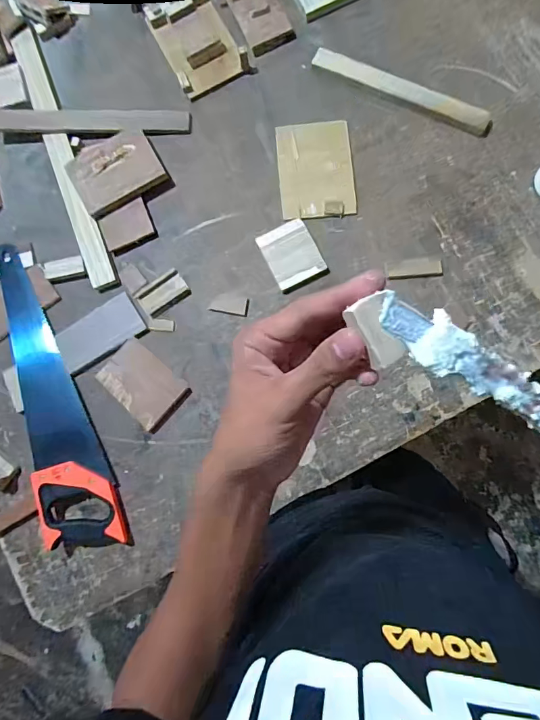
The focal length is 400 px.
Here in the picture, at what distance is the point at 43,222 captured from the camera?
70.9 centimetres

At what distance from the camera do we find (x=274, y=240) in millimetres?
679

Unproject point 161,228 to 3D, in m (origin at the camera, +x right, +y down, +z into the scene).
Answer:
(-0.187, -0.227, 0.696)

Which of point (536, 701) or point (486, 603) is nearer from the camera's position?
point (536, 701)

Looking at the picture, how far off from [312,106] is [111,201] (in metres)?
0.389

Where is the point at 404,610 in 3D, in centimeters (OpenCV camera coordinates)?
(9.3, 17.3, 28.1)

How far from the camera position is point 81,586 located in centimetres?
66.0

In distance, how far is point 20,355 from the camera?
2.187 ft

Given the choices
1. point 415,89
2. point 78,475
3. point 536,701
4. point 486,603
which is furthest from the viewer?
point 415,89

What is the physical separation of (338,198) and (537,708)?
0.665 meters

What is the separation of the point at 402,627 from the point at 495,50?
922 mm

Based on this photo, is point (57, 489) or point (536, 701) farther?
point (57, 489)

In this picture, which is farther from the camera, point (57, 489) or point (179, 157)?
point (179, 157)

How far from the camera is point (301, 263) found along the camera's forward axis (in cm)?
67.4

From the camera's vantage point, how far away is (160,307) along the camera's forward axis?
68.2cm

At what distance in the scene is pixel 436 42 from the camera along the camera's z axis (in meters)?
0.747

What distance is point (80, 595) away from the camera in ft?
2.169

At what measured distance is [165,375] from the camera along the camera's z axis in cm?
66.9

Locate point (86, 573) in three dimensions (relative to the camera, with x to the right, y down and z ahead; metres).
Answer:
(-0.300, 0.351, 0.661)

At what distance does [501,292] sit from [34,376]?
78.5 centimetres

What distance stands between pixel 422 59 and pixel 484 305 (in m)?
0.475

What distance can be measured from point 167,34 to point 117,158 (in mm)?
247

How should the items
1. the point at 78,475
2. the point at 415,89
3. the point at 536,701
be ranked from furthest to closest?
the point at 415,89 → the point at 78,475 → the point at 536,701
